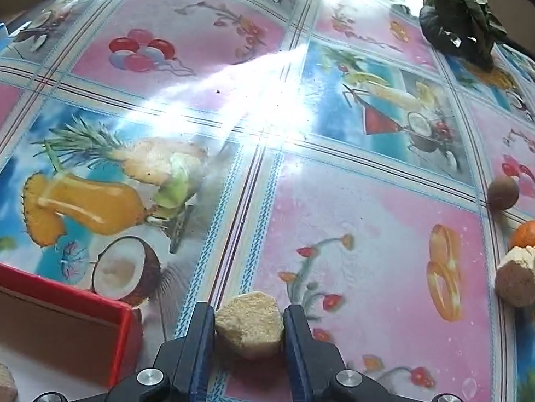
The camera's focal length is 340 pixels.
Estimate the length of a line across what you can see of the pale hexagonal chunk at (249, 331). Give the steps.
Actual span ~ 2.4 cm
Endpoints: (244, 293), (254, 358)
Apparent span = sqrt((254 - 244)**2 + (358 - 293)**2) = 66 px
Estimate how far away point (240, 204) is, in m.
0.158
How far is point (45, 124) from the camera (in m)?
0.167
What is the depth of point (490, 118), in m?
0.233
